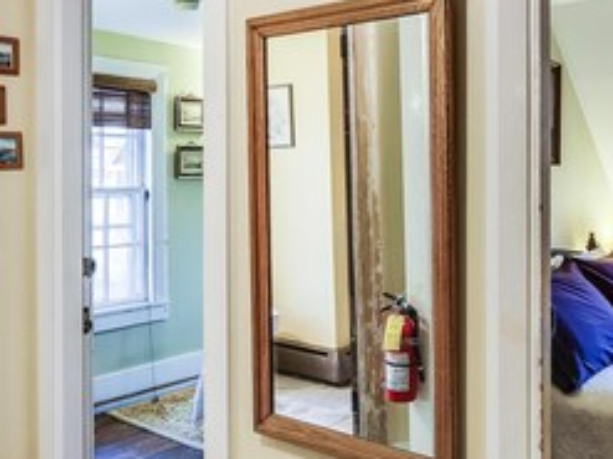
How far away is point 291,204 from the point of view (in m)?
1.94

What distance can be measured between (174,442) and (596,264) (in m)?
2.33

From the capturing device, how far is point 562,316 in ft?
8.66

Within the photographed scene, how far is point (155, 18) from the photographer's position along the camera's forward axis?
4070 millimetres

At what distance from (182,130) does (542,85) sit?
3.63 metres

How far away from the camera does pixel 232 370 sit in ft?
6.89

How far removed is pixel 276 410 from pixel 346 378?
0.24 metres

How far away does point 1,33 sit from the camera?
259 cm

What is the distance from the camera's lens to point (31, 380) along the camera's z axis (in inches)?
109

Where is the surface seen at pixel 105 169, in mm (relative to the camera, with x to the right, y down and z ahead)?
(-1233, -382, 4588)

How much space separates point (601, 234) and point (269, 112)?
3.04m

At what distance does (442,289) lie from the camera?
1621 mm

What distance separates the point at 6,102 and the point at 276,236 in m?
1.26

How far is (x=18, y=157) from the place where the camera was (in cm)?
267

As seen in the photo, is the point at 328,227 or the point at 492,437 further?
the point at 328,227

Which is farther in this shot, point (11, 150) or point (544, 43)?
point (11, 150)

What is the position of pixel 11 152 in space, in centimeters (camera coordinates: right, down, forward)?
(-104, -28, 264)

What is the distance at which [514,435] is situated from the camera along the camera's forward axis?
1.52 metres

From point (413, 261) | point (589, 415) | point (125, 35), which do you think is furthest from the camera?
point (125, 35)

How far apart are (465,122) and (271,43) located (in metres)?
0.61

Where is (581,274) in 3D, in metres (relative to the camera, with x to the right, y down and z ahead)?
(1.24, 0.19, 3.17)

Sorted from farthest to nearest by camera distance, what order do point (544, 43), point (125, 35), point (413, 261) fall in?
point (125, 35) > point (413, 261) > point (544, 43)

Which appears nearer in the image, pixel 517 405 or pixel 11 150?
pixel 517 405
